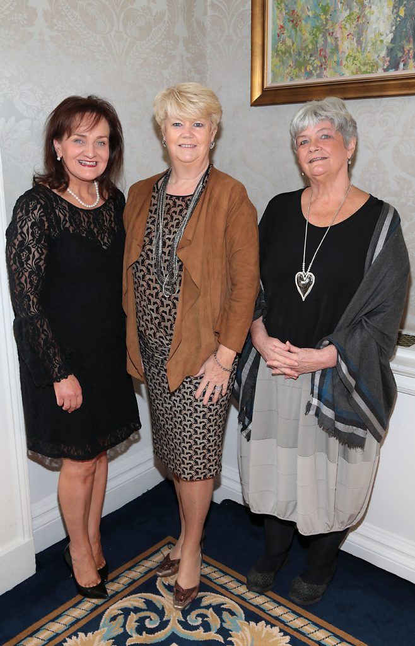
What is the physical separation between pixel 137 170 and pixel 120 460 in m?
1.34

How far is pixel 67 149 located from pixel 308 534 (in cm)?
154

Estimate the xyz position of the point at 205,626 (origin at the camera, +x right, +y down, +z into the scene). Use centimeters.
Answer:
(-1, 108, 201)

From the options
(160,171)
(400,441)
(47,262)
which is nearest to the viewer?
(47,262)

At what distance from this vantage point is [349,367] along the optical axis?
1.81m

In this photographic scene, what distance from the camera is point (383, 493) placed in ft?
7.31

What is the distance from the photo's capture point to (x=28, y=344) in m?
1.79

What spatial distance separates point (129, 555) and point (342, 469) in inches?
39.9

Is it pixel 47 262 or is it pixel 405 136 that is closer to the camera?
pixel 47 262

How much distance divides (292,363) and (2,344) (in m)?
1.01

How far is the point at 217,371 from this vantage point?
74.8 inches

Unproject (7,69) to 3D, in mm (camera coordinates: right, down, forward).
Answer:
(-680, -862, 1930)

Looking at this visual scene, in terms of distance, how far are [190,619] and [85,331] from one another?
1104 mm

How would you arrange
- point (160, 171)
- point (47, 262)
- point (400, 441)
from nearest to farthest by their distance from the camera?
point (47, 262)
point (400, 441)
point (160, 171)

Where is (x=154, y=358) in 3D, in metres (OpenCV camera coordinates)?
(-0.18, 0.12, 1.97)

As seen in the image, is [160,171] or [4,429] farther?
[160,171]

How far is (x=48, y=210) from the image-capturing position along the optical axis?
5.83ft

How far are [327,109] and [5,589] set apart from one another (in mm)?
2083

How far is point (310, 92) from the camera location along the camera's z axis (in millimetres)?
2342

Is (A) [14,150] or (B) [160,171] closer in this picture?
(A) [14,150]

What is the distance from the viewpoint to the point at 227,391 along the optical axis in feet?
6.51

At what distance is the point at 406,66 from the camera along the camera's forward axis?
82.6 inches

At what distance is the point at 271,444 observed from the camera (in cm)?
205
